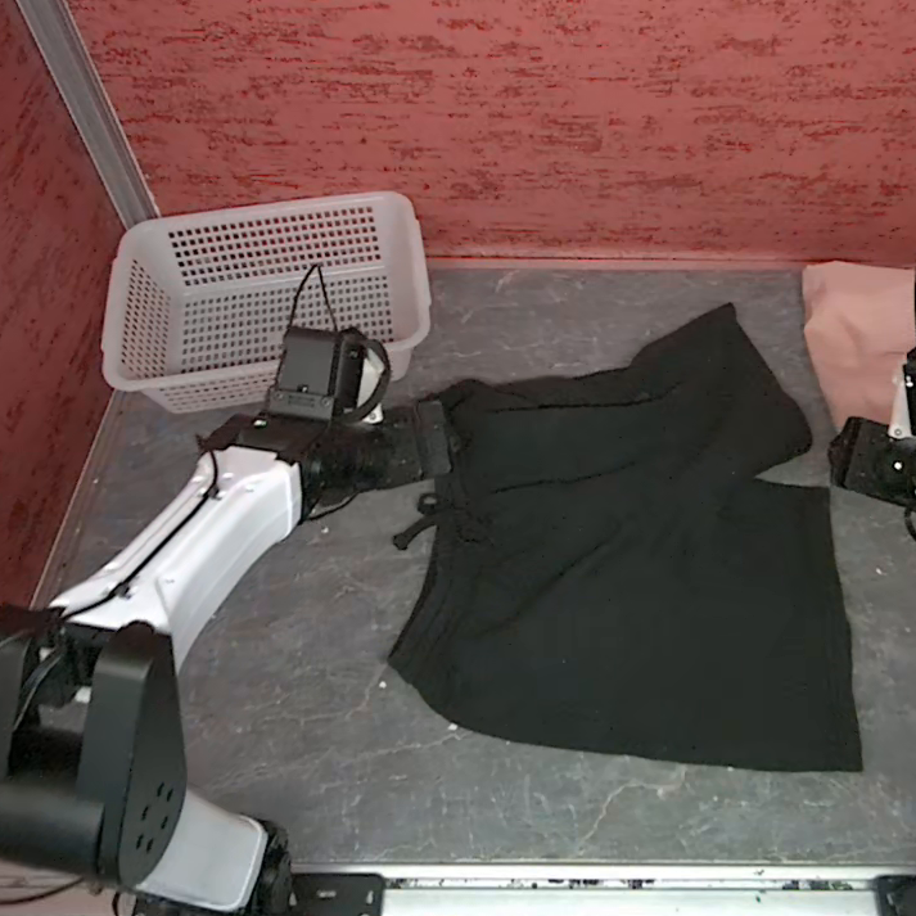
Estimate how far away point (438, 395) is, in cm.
108.1
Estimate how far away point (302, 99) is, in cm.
107.2
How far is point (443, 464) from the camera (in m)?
0.82
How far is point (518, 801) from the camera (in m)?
0.82
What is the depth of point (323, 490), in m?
0.67
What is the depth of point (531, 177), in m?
1.15
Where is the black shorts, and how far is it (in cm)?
(627, 554), 95.2 cm
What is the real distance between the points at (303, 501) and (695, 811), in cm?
45.5
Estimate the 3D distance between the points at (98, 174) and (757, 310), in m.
0.83
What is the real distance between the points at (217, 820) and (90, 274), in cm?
73.3
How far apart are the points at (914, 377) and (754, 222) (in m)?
0.52
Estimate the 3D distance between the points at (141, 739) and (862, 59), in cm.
93.5
